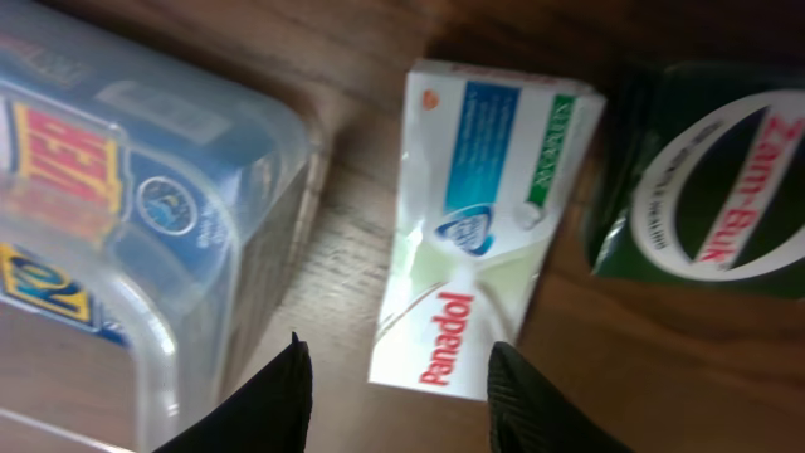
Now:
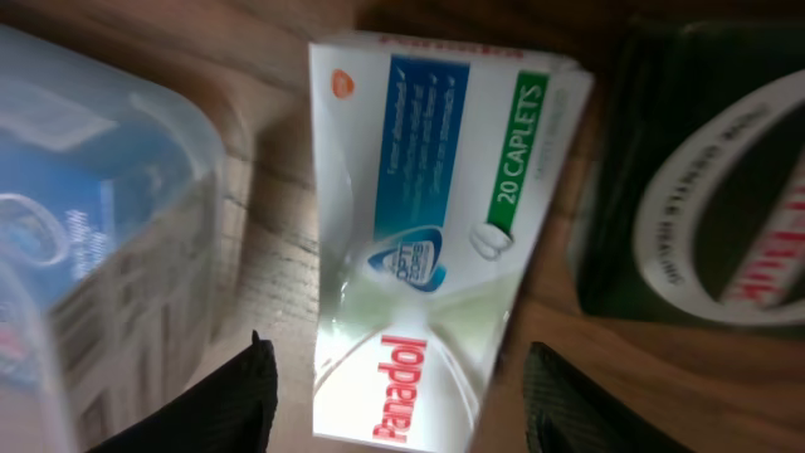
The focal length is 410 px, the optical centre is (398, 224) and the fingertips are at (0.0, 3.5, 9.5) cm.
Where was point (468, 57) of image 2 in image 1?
[521, 83]
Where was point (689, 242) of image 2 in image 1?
[672, 216]
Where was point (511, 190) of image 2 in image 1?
[545, 178]
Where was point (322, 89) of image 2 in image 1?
[415, 103]
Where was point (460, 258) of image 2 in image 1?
[505, 229]
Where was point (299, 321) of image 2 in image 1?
[353, 292]
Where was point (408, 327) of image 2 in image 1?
[460, 284]
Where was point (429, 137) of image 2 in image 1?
[489, 139]
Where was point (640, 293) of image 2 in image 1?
[634, 257]
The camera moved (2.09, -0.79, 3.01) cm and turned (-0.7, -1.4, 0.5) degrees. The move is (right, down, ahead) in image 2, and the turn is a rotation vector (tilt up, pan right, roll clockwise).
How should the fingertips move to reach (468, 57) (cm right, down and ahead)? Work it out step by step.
Same point in image 1: (521, 83)
Lens distortion: small
With the camera's turn undone = (521, 83) rotated by (0.7, 1.4, -0.5) degrees = (531, 75)
Shift in x = 531 − 468 = 63 px
Pixels from centre = 531 − 398 = 133 px
Depth = (focal length × move right − pixels from centre × move ahead) ÷ shift = (410 × 2.09 − 133 × 3.01) ÷ 63 = (856.9 − 400.33) ÷ 63 = 456.57 ÷ 63 = 7.2 cm
Right of the camera = (x − centre x) × depth ÷ focal length = (468 − 398) × 7.2 ÷ 410 = 1.2 cm
Down from the camera = (y − centre y) × depth ÷ focal length = (57 − 224) × 7.2 ÷ 410 = -2.9 cm
Offset = (right, down, depth) − fingertips = (1.2, -2.9, 7.2) − (0.0, 3.5, 9.5) = (1.2, -6.4, -2.3) cm
Would closing now pinch that exact spot? no
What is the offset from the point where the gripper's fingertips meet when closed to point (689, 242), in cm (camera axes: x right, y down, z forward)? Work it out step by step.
Same point in image 1: (672, 216)
Lens distortion: small
With the camera's turn undone = (672, 216) rotated by (0.7, 1.4, -0.5) degrees = (687, 208)
Shift in y = 208 − 242 = -34 px
Pixels from centre = 208 − 224 = -16 px
Depth = (focal length × move down − pixels from centre × move ahead) ÷ shift = (410 × (-0.79) − (-16) × 3.01) ÷ (-34) = (-323.9 − (-48.16)) ÷ (-34) = -275.74 ÷ (-34) = 8.1 cm
Right of the camera = (x − centre x) × depth ÷ focal length = (689 − 398) × 8.1 ÷ 410 = 5.7 cm
Down from the camera = (y − centre y) × depth ÷ focal length = (242 − 224) × 8.1 ÷ 410 = 0.4 cm
Offset = (right, down, depth) − fingertips = (5.7, 0.4, 8.1) − (0.0, 3.5, 9.5) = (5.7, -3.1, -1.4) cm
Would closing now pinch that exact spot? no
